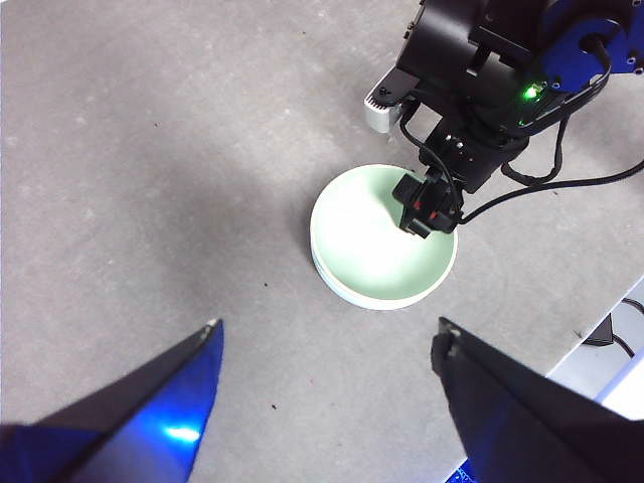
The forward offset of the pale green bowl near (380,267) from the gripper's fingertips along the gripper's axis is 31.4 centimeters.
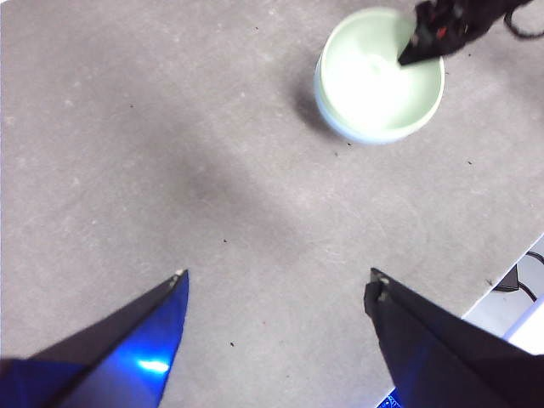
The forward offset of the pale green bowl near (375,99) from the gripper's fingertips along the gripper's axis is 39.9 centimeters.
